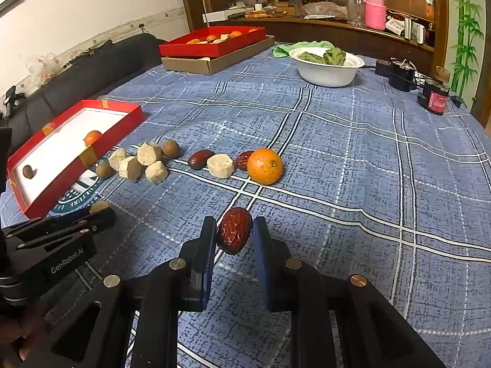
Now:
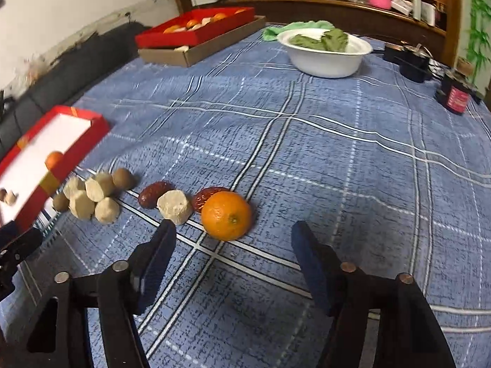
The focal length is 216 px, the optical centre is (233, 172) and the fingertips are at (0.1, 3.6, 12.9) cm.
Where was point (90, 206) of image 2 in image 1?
[139, 170]
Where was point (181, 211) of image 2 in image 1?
[228, 166]
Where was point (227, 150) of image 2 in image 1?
[256, 132]
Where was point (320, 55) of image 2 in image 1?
[323, 68]
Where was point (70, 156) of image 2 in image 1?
[109, 136]
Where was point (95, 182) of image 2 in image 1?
[149, 147]
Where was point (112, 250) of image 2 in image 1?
[163, 201]
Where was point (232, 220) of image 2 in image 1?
[272, 164]
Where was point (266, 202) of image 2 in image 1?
[290, 162]
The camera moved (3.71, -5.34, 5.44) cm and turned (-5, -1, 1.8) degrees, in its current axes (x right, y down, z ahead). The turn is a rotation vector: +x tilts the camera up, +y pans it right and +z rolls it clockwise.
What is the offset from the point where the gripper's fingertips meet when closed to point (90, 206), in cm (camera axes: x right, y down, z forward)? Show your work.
Same point in image 1: (139, 170)
Lens distortion: too large to triangulate
Depth ≈ 17.9 cm
Right of the camera ≈ -14.2 cm
Down from the camera ≈ 3.4 cm
Offset = (right, down, depth) - fingertips = (-14.2, 3.4, 17.9) - (0.1, 3.6, 12.9) = (-14.3, -0.2, 5.0) cm
Would the fingertips close on that exact spot? no
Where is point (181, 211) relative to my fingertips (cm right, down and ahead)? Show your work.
Same point in image 1: (228, 166)
Lens distortion: small
Without the rotation = (228, 166) rotated by (5, 1, -1.8) degrees = (231, 147)
Shift in y = 147 - 211 = -64 px
Pixels from centre = 147 - 172 = -25 px
Depth = (focal length · move down - pixels from centre · move ahead) / shift = (216 · (-5.34) - (-25) · 5.44) / (-64) = (-1153.44 - (-136)) / (-64) = -1017.44 / (-64) = 15.9 cm
Right of the camera = (x - centre x) · depth / focal length = (181 - 233) · 15.9 / 216 = -3.8 cm
Down from the camera = (y - centre y) · depth / focal length = (211 - 172) · 15.9 / 216 = 2.9 cm
Offset = (right, down, depth) - fingertips = (-3.8, 2.9, 15.9) - (0.1, 3.6, 12.9) = (-3.9, -0.7, 3.0) cm
Would the fingertips close on that exact spot? no
